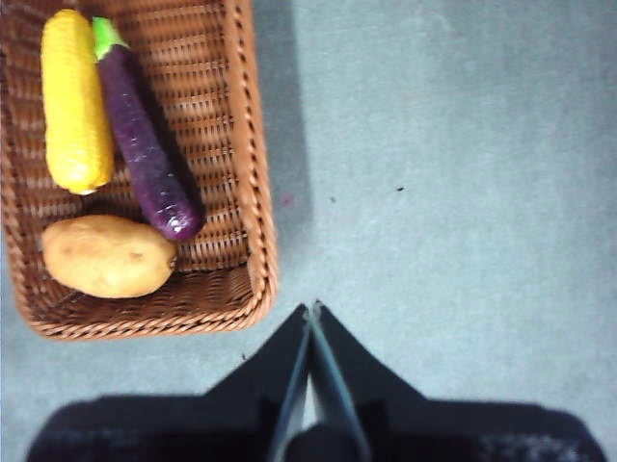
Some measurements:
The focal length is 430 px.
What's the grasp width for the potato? about 6.0cm
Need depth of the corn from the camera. about 29.9cm
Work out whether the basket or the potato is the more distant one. the basket
